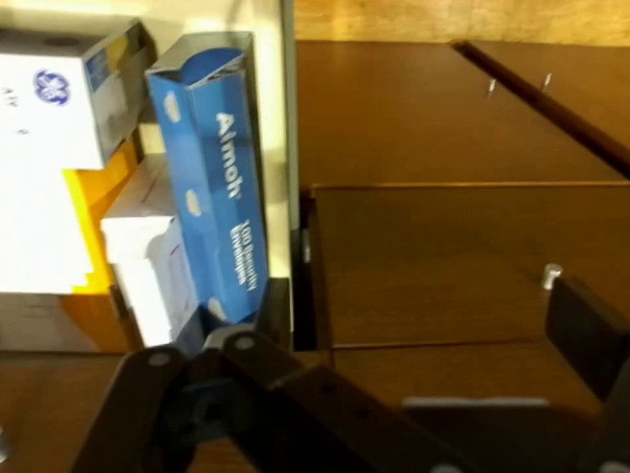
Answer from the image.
Q: What's the depth to the blue box at pixel <215, 178>?
(1) 8 in
(2) 11 in
A: 2
Q: Next, the distance between point <602, 196> and the blue box at pixel <215, 178>.
(1) 34 in
(2) 8 in
(3) 17 in
(4) 4 in
A: 3
Q: Please tell me the depth of point <516, 277> as seen from the camera.
(1) 15 in
(2) 8 in
(3) 28 in
A: 1
Q: Which one is more distant from the lens: point <602, 196> or point <79, 284>?
(1) point <602, 196>
(2) point <79, 284>
A: 1
